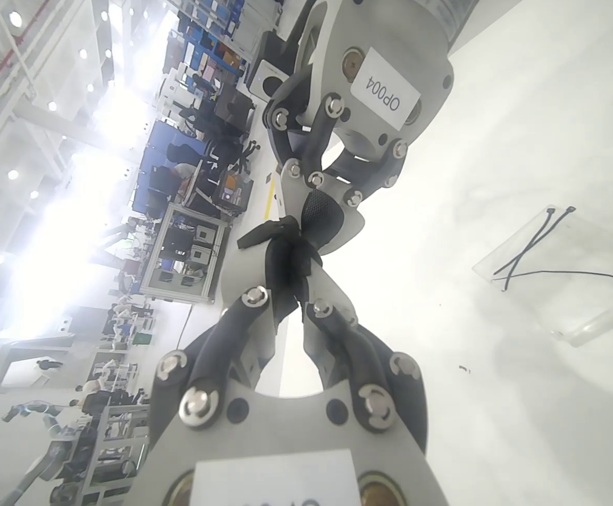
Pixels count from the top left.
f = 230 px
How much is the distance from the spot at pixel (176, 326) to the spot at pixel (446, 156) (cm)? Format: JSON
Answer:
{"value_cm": 485.8}
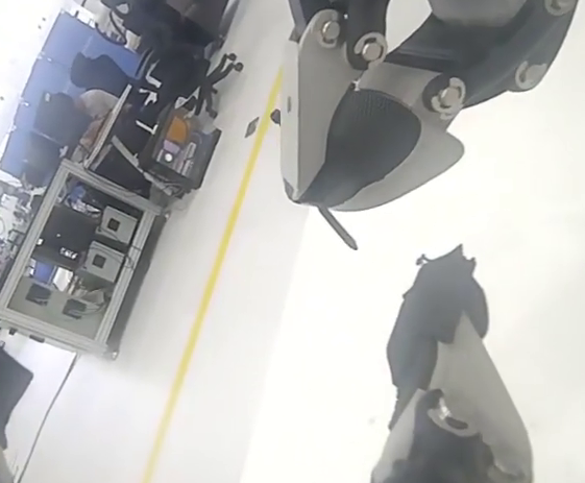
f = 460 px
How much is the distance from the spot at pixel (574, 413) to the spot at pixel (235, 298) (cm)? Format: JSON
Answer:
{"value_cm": 187.5}
